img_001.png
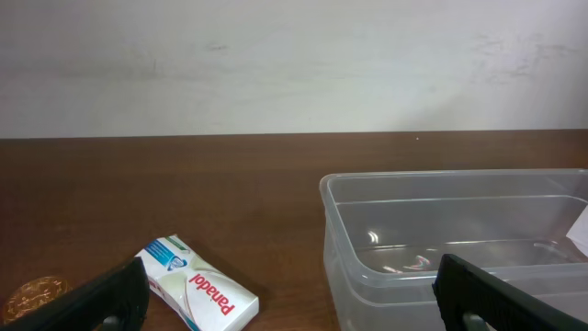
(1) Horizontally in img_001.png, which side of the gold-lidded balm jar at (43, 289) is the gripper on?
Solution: right
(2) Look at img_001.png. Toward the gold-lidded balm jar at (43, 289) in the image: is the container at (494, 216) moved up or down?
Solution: down
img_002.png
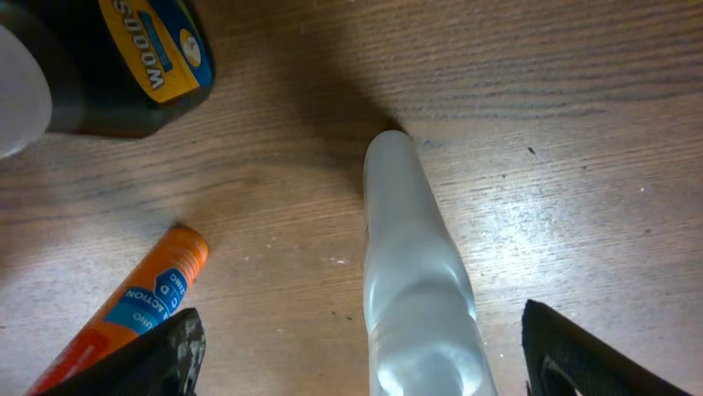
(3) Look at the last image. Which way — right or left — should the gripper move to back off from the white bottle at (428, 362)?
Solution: left
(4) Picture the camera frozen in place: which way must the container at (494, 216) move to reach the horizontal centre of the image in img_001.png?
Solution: left
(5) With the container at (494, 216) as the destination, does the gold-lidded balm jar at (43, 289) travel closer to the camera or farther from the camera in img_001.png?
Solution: farther
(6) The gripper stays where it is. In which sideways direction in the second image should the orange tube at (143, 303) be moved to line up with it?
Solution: right
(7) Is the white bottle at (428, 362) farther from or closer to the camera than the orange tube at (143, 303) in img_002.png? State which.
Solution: closer
